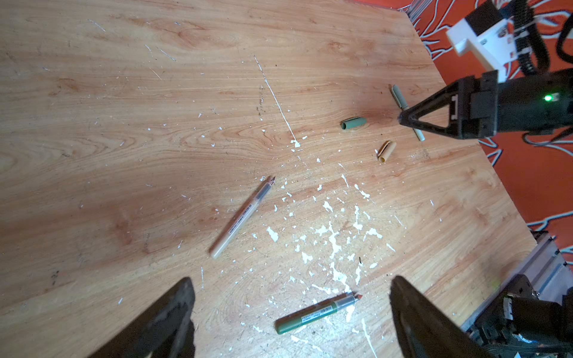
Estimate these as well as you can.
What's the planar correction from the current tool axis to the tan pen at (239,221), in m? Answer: left: 0.063 m and down: 0.078 m
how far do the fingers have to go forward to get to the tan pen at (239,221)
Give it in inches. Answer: 5.5 in
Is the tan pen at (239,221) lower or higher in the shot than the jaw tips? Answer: higher
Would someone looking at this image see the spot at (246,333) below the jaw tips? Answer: yes
